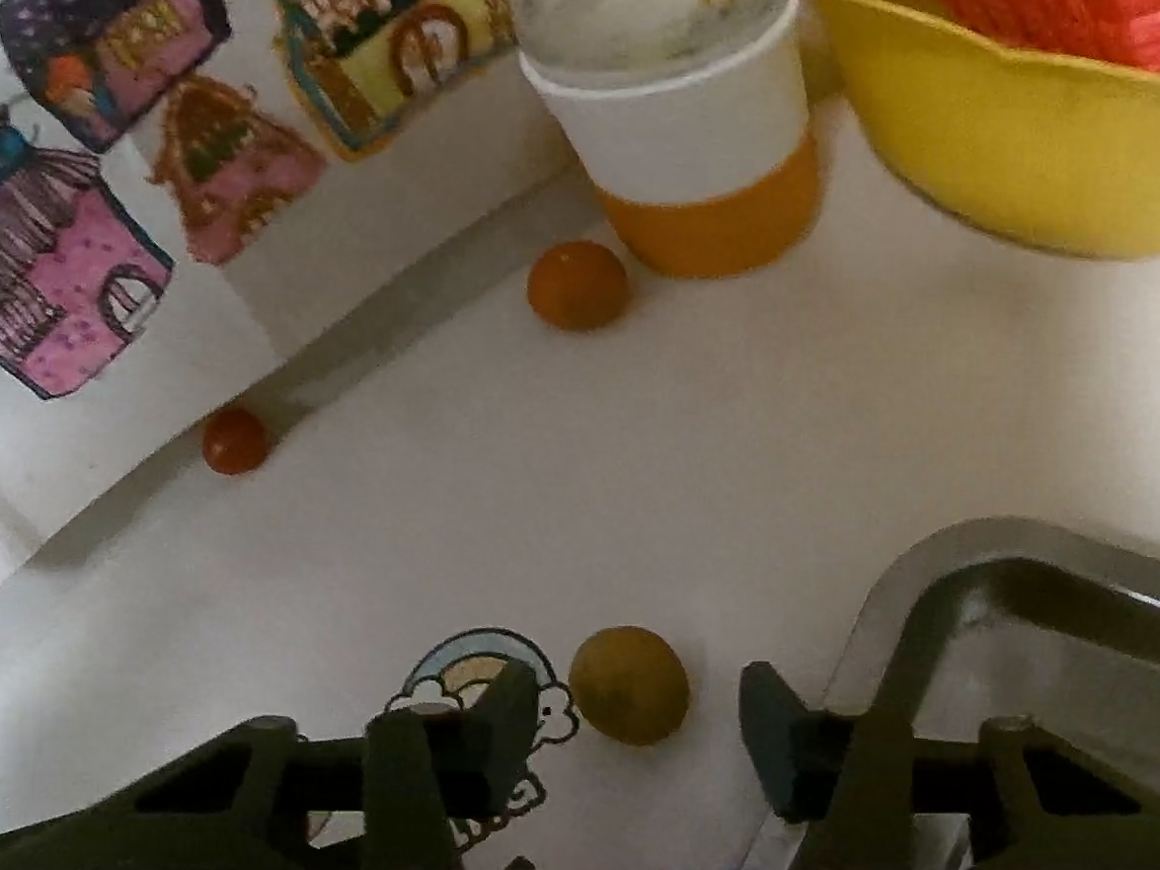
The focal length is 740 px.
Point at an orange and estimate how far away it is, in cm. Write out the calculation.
Pixel: (580, 287)
Endpoints: (527, 286), (630, 286)
Span in the image = 630 - 527 = 103 px
Real span ≈ 3.4 cm
Distance from the camera = focal length · real span / span in the image = 740 · 3.4 / 103 = 24.4 cm
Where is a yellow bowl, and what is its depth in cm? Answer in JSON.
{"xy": [1063, 154], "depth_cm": 17.1}
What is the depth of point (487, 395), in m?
0.24
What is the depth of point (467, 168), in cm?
22.8
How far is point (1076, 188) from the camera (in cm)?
18.2
